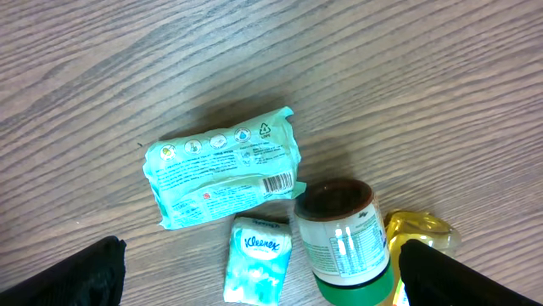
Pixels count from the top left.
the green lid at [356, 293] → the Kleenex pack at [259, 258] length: 8 cm
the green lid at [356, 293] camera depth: 21 cm
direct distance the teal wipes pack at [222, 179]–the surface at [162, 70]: 10 cm
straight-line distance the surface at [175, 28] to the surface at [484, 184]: 32 cm
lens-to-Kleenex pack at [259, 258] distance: 23 cm
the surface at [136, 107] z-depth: 22 cm
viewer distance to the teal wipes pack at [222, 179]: 22 cm
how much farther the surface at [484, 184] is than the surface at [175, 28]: 6 cm
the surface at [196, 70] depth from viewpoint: 22 cm
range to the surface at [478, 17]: 23 cm
